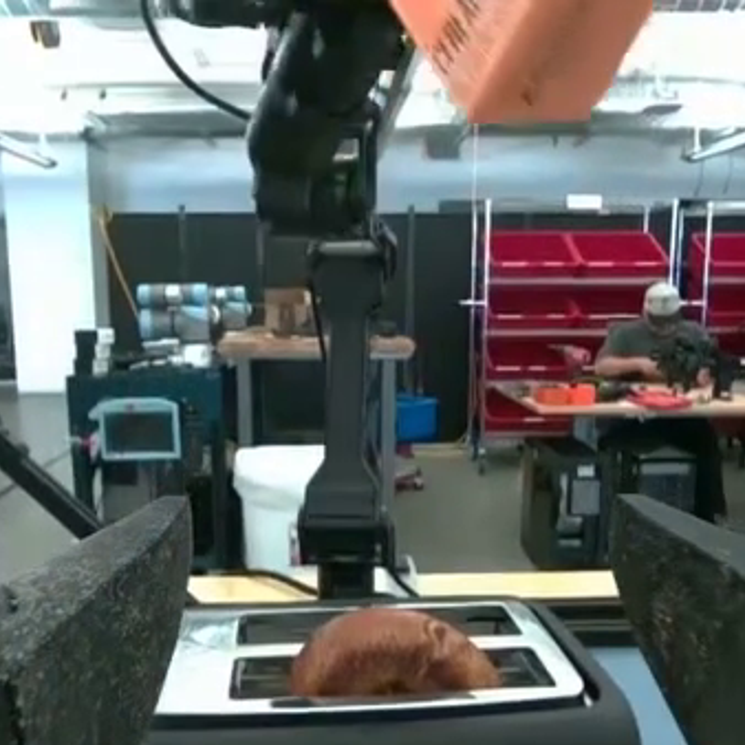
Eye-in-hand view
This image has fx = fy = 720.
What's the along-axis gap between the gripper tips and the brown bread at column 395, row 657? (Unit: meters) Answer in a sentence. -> Looking down the gripper's axis, the fingertips are behind the brown bread at column 395, row 657 by 0.132 m.
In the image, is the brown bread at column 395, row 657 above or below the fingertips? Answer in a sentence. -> In the image, the brown bread at column 395, row 657 is below the fingertips.
